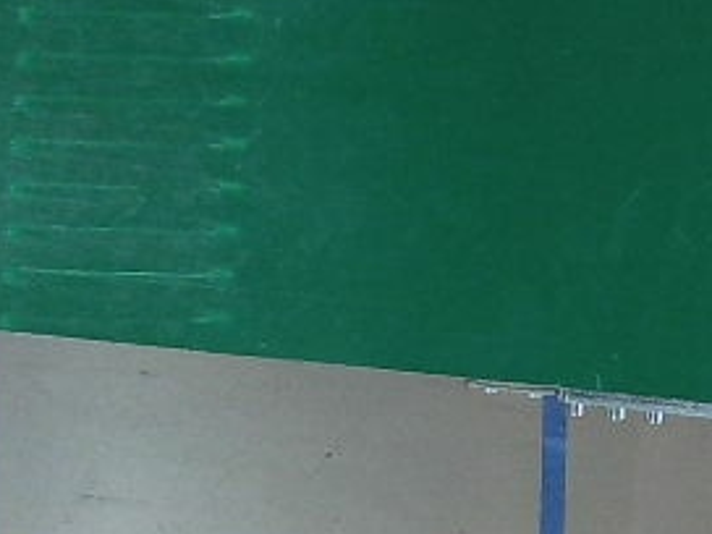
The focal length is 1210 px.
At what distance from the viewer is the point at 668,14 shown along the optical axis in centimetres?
41.7

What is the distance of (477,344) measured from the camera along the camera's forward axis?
0.420 meters

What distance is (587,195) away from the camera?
41.8cm

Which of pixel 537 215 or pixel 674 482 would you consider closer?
pixel 537 215

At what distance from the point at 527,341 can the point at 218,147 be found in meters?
0.127

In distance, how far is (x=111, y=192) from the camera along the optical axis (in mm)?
437

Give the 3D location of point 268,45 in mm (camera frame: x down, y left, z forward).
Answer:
(-76, 29, 433)

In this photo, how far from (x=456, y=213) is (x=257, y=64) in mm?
86

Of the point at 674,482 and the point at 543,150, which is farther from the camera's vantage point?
the point at 674,482

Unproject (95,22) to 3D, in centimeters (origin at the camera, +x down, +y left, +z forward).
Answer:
(-8.4, 8.9, 44.1)

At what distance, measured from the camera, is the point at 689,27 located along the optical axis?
0.416 metres

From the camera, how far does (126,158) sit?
1.434ft

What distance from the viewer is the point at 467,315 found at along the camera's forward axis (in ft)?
1.380

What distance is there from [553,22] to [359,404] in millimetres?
172

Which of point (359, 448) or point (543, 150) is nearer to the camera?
point (543, 150)

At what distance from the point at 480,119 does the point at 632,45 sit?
0.058 meters

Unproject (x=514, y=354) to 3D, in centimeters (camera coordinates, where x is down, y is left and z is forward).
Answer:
(3.0, -5.5, 41.8)

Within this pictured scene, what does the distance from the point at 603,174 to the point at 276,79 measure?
0.387 feet

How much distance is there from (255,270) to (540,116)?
11.3cm

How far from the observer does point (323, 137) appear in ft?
1.409

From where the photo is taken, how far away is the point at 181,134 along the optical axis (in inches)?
17.13
